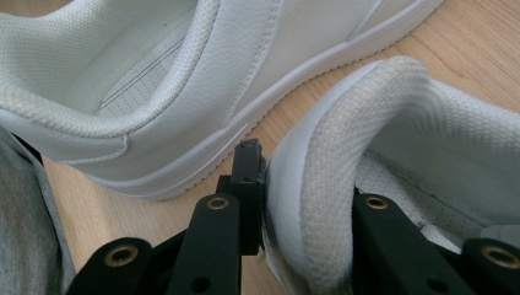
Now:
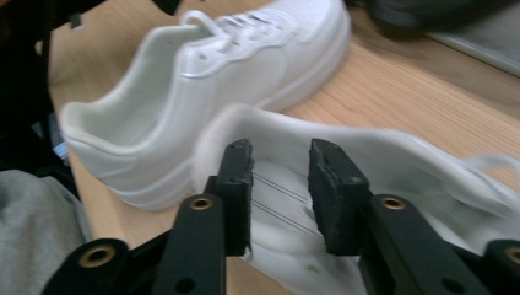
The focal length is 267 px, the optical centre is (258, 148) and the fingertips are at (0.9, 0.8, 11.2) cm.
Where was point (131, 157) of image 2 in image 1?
[116, 140]
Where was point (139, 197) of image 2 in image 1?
[137, 187]
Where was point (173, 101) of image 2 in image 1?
[199, 35]
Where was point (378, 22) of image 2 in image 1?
out of view
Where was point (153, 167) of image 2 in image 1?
[158, 148]
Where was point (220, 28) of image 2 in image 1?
out of view
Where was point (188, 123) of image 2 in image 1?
[222, 80]
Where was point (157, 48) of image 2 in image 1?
out of view
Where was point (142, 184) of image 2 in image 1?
[141, 171]
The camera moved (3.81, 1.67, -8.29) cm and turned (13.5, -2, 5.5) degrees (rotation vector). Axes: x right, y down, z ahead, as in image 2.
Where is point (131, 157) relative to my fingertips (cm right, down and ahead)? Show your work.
In image 1: (116, 140)
Lens distortion: small
Corrected for the turn = (116, 140) rotated by (-13.5, 2, -5.5) degrees = (127, 217)
Disparity in y = 217 - 157 = 60 px
Pixels from centre = 217 - 148 = 69 px
Depth = (focal length * move down - pixels from centre * move ahead) / disparity = (267 * 1.67 - 69 * (-8.29)) / 60 = (445.89 - (-572.01)) / 60 = 1017.9 / 60 = 17.0 cm
Right of the camera = (x - centre x) * depth / focal length = (131 - 258) * 17.0 / 267 = -8.1 cm
Down from the camera = (y - centre y) * depth / focal length = (157 - 148) * 17.0 / 267 = 0.6 cm
Offset = (right, down, depth) - fingertips = (-8.1, 0.6, 17.0) - (0.9, 0.8, 11.2) = (-9.0, -0.2, 5.8) cm
Between the fingers? no
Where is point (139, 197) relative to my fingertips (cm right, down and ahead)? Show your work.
In image 1: (137, 187)
Lens distortion: small
Corrected for the turn = (137, 187) rotated by (-13.5, 2, -5.5) degrees = (148, 266)
Disparity in y = 266 - 197 = 69 px
Pixels from centre = 266 - 148 = 118 px
Depth = (focal length * move down - pixels from centre * move ahead) / disparity = (267 * 1.67 - 118 * (-8.29)) / 69 = (445.89 - (-978.22)) / 69 = 1424.11 / 69 = 20.6 cm
Right of the camera = (x - centre x) * depth / focal length = (139 - 258) * 20.6 / 267 = -9.2 cm
Down from the camera = (y - centre y) * depth / focal length = (197 - 148) * 20.6 / 267 = 3.8 cm
Offset = (right, down, depth) - fingertips = (-9.2, 3.8, 20.6) - (0.9, 0.8, 11.2) = (-10.1, 3.0, 9.4) cm
Between the fingers? no
